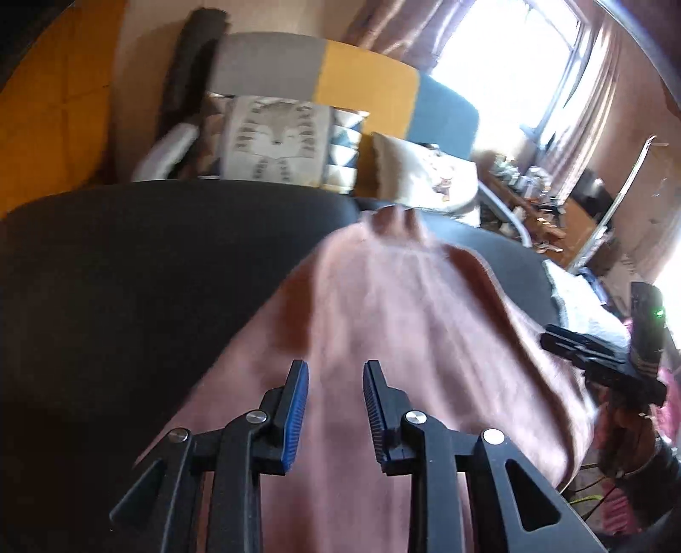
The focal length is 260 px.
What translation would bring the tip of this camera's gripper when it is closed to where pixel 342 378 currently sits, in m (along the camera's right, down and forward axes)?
(0.007, 0.034, 0.076)

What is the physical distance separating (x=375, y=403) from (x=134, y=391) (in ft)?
0.666

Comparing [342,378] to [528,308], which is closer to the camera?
[342,378]

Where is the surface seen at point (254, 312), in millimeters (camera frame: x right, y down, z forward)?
(-79, 17, 250)

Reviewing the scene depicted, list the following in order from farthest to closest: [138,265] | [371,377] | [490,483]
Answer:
[138,265] > [371,377] > [490,483]

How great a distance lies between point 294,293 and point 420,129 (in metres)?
0.956

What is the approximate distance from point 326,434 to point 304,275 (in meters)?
0.149

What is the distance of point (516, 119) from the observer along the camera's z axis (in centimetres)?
106.3

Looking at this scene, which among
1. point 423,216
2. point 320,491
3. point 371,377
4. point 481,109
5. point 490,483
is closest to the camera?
point 490,483

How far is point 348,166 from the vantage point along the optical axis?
0.776m

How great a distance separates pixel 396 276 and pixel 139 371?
30.2 centimetres

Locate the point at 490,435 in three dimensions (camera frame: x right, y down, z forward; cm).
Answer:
(5.0, 4.5, 6.3)

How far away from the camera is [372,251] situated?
0.335 m

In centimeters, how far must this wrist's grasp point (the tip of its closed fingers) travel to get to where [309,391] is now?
7.5

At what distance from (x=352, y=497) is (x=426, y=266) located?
0.303 metres

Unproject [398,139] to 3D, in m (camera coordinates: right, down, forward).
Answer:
(0.226, -0.551, 0.784)

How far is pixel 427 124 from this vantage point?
2.709ft

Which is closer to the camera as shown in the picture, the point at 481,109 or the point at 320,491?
the point at 320,491

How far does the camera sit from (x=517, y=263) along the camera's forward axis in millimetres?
520

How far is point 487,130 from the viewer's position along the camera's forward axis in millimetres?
1100

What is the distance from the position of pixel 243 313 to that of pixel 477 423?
10.23 inches

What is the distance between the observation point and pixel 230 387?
170 mm

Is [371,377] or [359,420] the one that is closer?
[371,377]

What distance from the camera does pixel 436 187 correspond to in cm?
83.1

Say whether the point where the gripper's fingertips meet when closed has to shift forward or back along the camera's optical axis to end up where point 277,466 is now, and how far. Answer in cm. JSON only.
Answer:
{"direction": "back", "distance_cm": 6.5}

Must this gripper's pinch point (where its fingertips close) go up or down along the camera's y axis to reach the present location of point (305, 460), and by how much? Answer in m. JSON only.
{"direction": "down", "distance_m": 0.080}

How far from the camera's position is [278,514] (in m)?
0.121
